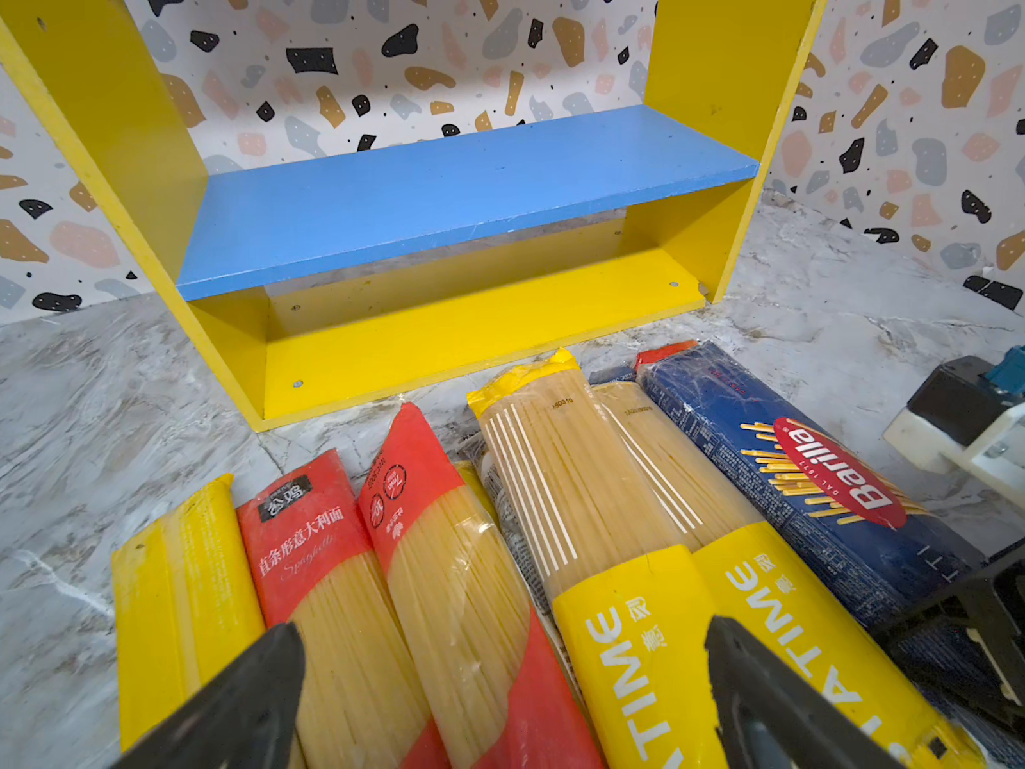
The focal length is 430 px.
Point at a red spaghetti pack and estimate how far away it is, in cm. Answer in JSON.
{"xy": [509, 716], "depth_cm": 19.0}
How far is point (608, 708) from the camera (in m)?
0.183
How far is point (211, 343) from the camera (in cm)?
33.0
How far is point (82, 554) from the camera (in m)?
0.329
